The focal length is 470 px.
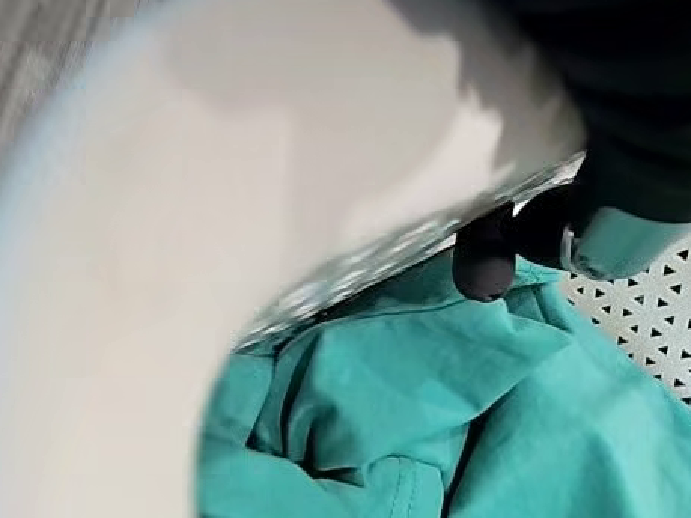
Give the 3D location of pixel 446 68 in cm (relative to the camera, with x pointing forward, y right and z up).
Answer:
(6.1, 1.3, 2.4)

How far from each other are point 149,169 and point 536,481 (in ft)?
0.525

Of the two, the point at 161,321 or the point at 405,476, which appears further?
the point at 405,476

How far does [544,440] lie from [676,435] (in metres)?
0.060

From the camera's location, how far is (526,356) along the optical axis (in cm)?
17.0

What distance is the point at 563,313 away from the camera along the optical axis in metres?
0.190

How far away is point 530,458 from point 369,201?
0.137m

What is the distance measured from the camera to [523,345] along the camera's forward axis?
0.561 feet

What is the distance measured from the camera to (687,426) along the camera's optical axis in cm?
17.3

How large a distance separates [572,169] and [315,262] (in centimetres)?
5.6

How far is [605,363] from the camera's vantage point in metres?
0.182

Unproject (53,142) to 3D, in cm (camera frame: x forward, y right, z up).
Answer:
(5.0, -2.9, 1.2)

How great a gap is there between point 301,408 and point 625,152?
11.6 cm

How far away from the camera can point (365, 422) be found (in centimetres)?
14.4

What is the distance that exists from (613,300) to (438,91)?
211 mm

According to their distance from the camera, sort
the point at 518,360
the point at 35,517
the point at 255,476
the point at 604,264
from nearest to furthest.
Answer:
the point at 35,517 → the point at 604,264 → the point at 255,476 → the point at 518,360

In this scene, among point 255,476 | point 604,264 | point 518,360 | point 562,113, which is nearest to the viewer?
point 562,113

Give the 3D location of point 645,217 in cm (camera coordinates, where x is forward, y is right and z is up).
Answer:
(7.5, 5.0, 0.7)

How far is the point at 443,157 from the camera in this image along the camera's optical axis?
6.6cm

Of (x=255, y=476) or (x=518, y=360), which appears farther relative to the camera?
(x=518, y=360)

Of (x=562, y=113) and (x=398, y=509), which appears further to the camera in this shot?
(x=398, y=509)

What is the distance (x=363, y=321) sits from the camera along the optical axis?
164 mm

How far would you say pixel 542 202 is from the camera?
0.331ft
